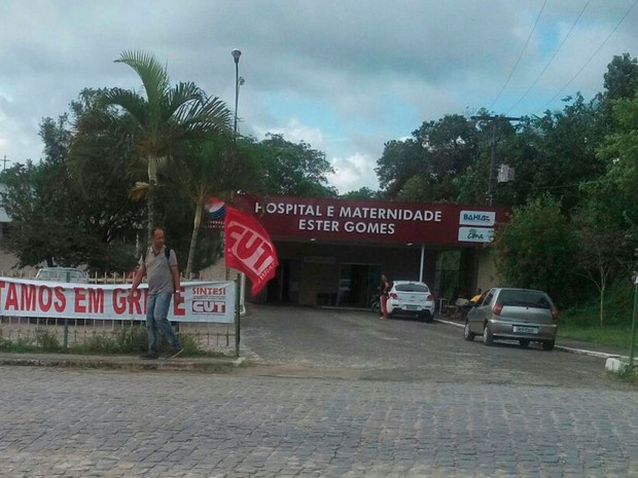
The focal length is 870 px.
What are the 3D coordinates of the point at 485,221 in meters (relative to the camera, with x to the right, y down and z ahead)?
(7.02, -0.74, 36.78)

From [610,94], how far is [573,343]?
22.5 metres

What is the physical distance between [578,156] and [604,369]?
97.7 ft

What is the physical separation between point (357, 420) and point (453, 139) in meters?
61.0

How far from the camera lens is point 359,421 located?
8.59 metres

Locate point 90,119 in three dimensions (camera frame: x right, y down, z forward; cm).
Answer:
(-407, -212, 1549)

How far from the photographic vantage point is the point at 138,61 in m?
14.9

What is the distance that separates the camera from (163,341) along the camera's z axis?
13.5 m

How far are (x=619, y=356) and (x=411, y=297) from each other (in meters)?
14.8

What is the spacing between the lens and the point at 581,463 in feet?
23.3

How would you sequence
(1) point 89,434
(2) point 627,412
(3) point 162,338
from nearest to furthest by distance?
(1) point 89,434, (2) point 627,412, (3) point 162,338

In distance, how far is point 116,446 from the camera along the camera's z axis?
7.36 m

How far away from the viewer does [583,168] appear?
143ft

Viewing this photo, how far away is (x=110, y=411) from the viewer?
8859mm

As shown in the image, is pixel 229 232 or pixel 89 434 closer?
pixel 89 434

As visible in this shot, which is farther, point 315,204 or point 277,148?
point 277,148

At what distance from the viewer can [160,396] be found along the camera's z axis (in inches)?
392

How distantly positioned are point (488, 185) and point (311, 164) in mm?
33294

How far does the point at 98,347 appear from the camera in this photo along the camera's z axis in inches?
534

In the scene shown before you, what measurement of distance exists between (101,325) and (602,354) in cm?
1136

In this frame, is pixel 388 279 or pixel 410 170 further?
pixel 410 170

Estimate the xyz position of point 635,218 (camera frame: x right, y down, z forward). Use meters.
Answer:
(10.93, -0.71, 30.11)

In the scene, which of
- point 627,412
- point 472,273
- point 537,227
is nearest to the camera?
point 627,412
